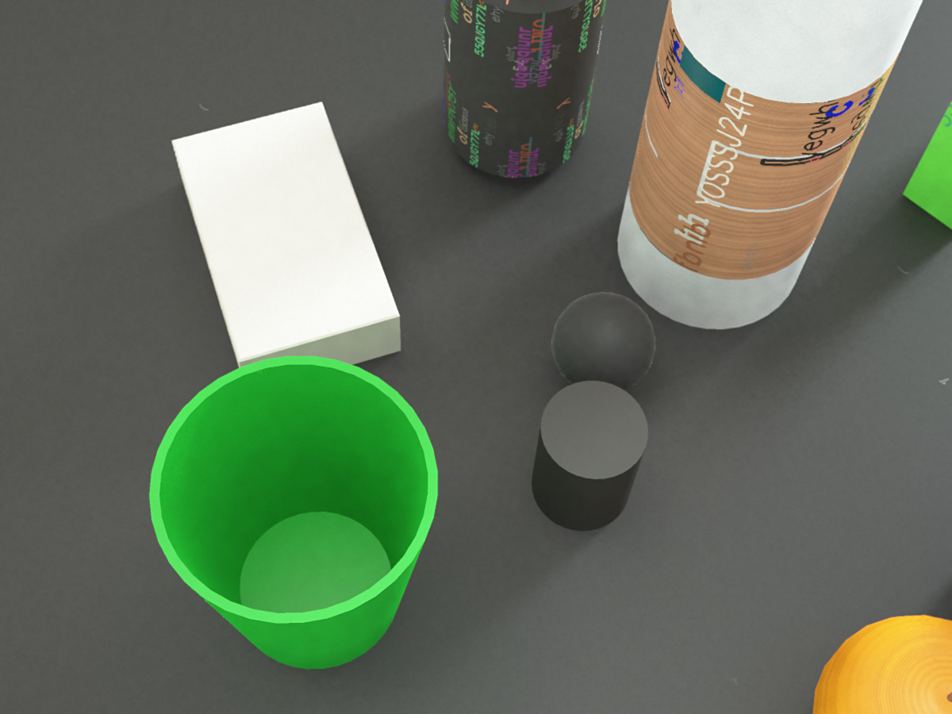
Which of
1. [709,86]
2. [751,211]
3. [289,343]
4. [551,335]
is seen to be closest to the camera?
[709,86]

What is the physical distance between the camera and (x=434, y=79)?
2.103 ft

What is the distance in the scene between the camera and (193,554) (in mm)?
468

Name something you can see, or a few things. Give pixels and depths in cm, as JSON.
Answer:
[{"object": "ball", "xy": [604, 340], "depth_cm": 54.2}, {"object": "box", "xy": [287, 240], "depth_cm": 56.7}]

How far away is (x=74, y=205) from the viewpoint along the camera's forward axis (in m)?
0.61

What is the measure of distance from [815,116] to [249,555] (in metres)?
0.25

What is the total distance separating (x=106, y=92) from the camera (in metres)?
0.63

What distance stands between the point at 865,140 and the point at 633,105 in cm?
10.1

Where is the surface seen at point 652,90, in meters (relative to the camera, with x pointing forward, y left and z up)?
(0.511, -0.062, 0.093)

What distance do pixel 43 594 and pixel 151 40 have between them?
0.26 m

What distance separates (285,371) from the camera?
0.47 metres

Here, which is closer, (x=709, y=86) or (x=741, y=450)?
(x=709, y=86)

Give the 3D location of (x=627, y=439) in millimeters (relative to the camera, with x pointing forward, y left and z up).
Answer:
(509, -53, -29)

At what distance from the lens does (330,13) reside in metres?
0.66

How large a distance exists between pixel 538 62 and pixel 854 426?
0.615 feet

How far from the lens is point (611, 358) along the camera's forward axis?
54.2 cm

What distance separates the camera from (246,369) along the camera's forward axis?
46.3cm

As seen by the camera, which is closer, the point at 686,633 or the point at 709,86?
the point at 709,86
